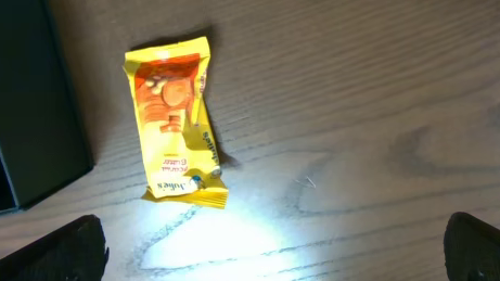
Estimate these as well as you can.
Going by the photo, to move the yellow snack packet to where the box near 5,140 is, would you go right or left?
left
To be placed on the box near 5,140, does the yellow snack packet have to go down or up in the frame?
down
